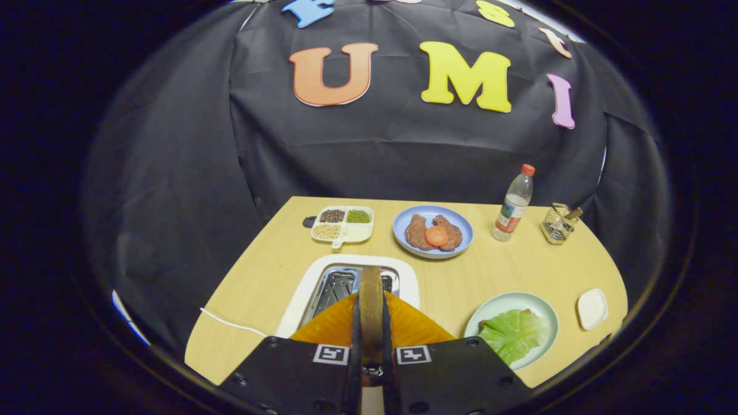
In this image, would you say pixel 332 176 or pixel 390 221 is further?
pixel 332 176

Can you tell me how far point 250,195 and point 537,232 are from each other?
42.29 inches

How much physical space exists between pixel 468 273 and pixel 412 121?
57.4 cm

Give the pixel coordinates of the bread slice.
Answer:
(371, 297)

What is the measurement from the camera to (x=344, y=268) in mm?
372

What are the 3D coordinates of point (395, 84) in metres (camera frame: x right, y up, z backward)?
(0.086, 0.487, -0.551)

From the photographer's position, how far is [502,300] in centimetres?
26.3

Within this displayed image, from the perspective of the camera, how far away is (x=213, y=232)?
57.1 centimetres

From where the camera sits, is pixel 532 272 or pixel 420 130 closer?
pixel 532 272

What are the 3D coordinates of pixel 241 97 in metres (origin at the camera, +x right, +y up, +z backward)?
(-0.499, 0.486, -0.519)

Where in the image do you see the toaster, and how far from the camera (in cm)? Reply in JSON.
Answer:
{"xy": [320, 278], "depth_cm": 34.2}

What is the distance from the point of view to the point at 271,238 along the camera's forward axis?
48.9cm

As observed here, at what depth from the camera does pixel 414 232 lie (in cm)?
47.7

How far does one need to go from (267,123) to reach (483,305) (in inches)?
34.03

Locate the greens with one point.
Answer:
(511,335)

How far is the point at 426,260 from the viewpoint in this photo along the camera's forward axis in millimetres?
414

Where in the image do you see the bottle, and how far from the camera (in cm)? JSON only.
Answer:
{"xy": [515, 205], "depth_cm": 37.8}

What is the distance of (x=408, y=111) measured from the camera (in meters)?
0.603

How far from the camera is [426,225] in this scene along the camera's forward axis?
518 mm

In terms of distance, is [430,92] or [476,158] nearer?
[430,92]

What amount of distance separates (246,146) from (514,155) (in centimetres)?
106.8
